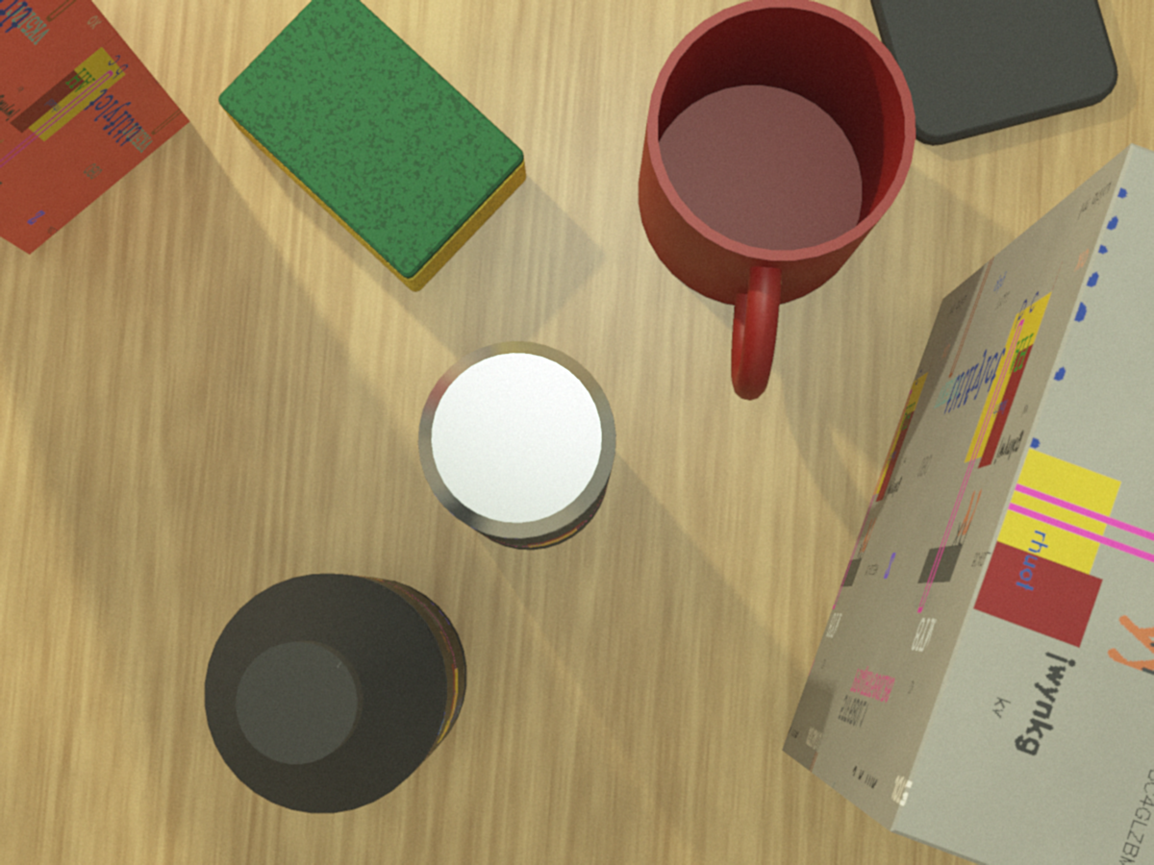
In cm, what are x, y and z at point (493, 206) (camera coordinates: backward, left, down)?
(-63.8, 2.8, -7.5)

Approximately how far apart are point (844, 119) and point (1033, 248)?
0.486ft

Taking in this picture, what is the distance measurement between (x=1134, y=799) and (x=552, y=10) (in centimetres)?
35.5

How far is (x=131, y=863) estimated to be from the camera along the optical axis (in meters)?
0.632

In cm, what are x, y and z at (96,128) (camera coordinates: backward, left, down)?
(-59.8, 15.0, -9.5)

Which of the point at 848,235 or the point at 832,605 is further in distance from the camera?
the point at 832,605

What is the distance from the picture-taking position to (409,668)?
1.680 feet

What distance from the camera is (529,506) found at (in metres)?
0.508

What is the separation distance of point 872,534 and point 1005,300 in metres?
0.114

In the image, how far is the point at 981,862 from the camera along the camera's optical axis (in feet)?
1.350

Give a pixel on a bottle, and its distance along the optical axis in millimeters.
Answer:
(333, 689), 474 millimeters

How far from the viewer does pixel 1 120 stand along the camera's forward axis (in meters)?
0.543

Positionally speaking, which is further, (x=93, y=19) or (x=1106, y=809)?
(x=93, y=19)

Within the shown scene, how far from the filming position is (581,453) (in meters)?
0.509

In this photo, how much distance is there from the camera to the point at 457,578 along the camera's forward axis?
64.0cm

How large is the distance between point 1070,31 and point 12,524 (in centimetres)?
39.2

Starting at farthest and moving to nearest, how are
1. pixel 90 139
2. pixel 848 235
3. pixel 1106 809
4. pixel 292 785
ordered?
1. pixel 90 139
2. pixel 848 235
3. pixel 292 785
4. pixel 1106 809

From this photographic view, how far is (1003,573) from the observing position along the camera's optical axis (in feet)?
1.367

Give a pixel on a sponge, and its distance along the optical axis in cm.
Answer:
(375, 136), 61.8 cm
